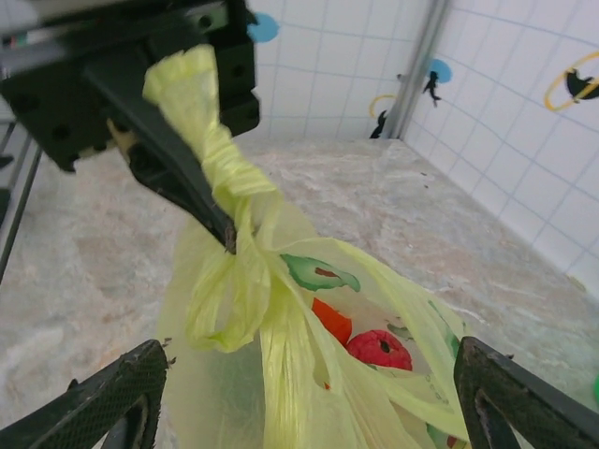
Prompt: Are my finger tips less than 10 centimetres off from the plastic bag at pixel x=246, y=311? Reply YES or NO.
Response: YES

